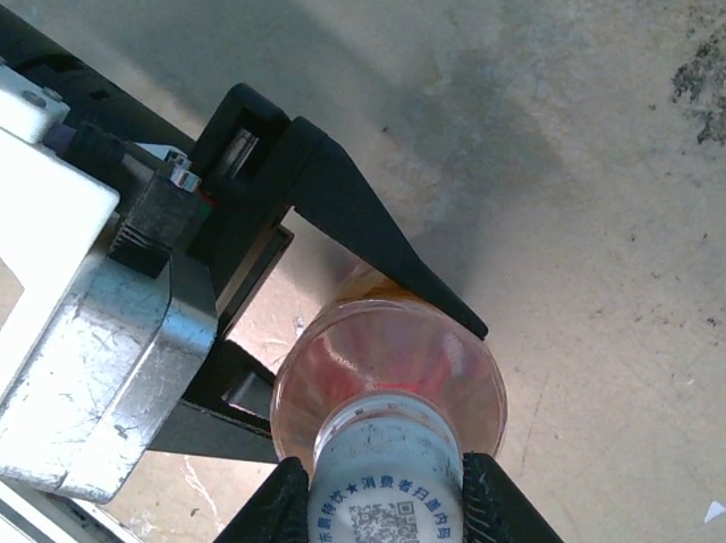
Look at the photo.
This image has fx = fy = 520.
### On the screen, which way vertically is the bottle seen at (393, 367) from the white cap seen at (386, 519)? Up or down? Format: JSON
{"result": "up"}

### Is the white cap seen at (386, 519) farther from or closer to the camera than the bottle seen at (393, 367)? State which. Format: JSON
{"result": "closer"}

